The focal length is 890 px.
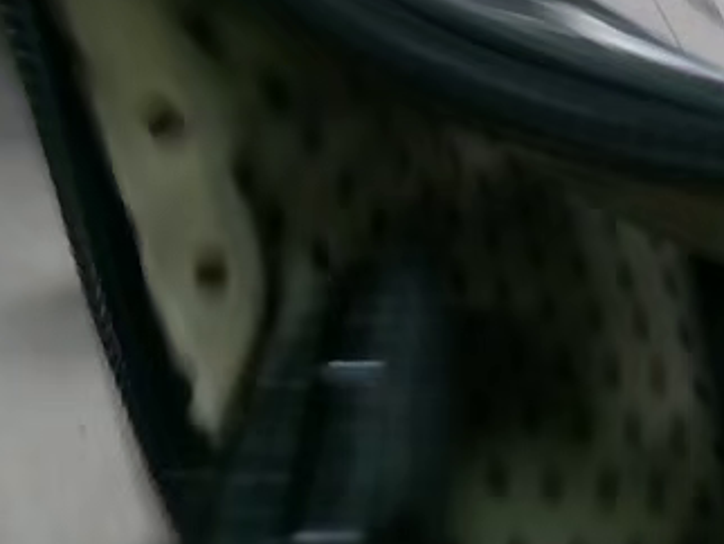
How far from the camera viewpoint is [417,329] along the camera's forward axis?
0.248ft

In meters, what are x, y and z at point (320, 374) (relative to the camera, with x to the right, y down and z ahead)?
(-0.003, 0.008, 0.070)

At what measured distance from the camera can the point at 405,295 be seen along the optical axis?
79mm

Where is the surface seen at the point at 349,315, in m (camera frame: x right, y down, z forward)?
(-0.001, 0.004, 0.076)

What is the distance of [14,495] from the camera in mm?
114

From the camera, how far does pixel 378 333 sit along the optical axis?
7.4 cm

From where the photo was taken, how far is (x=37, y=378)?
11.8 cm

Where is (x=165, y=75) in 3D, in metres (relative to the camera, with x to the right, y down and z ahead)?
(-0.019, -0.020, 0.089)

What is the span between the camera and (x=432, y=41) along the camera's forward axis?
68 millimetres

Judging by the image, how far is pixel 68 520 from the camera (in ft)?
0.376

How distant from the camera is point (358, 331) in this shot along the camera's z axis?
7.4cm

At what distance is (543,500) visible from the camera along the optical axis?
93 millimetres
